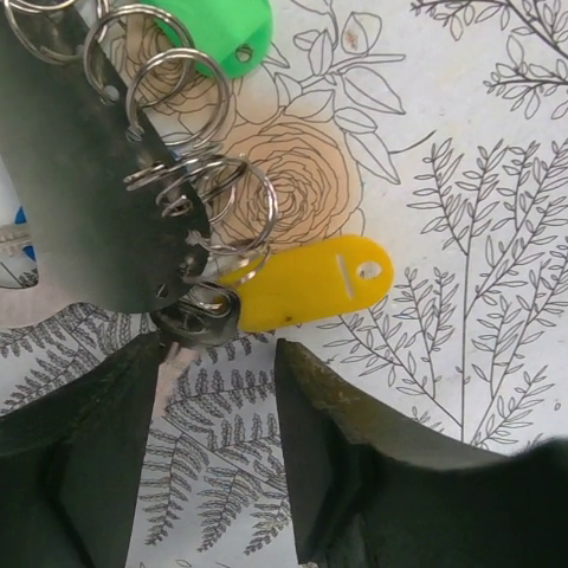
- Give an estimate of the overall length of the yellow tag at pixel (320, 281). (Unit: meters) Round it.
= 0.04
- What depth does the camera see the green tag at pixel (230, 24) at (meters)? Round it.
= 0.11
